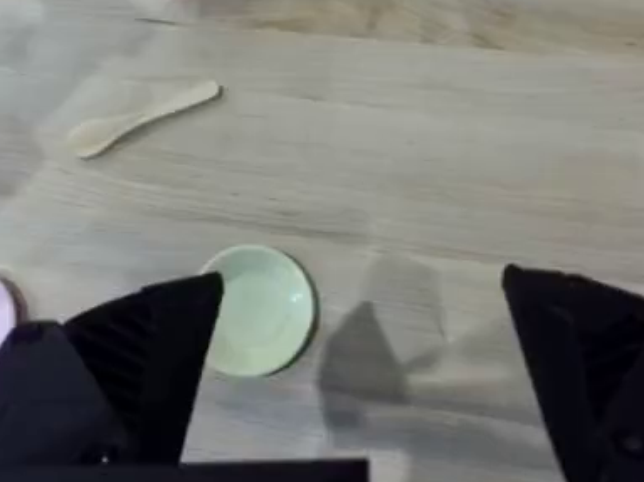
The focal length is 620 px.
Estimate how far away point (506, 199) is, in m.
0.37
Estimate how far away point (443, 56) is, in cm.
39.5
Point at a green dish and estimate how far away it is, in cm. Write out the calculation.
Position in the image: (259, 311)
Endpoints: (256, 245), (266, 376)
Size in pixels = √((266 − 256)² + (376 − 245)²) = 131 px
Physical size ≈ 7.9 cm
Distance = focal length × physical size / size in pixels = 620 × 7.9 / 131 = 37.4 cm
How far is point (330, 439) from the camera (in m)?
0.36
